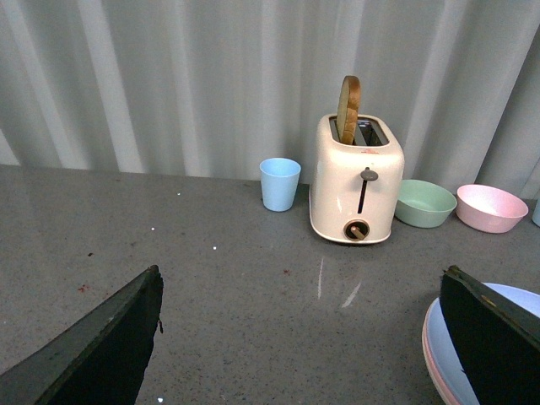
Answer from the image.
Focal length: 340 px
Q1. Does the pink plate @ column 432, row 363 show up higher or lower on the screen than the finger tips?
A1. Lower

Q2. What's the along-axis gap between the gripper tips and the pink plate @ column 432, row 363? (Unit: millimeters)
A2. 141 millimeters

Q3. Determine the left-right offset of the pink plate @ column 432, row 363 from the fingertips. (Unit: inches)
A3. Right 6.3 inches

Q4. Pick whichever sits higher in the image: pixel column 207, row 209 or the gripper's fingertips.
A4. Pixel column 207, row 209

